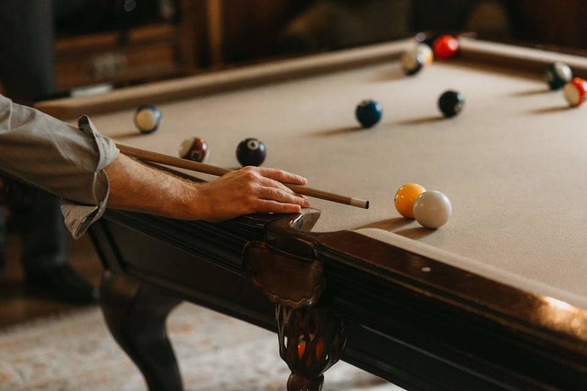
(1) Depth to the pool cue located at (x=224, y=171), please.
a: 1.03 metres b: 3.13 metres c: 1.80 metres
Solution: c
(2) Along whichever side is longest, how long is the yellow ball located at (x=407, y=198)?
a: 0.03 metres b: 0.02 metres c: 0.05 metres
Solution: c
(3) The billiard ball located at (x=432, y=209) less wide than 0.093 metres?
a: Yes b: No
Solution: a
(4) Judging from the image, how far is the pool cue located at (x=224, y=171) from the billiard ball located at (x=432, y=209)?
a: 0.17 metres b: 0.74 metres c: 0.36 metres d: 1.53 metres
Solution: c
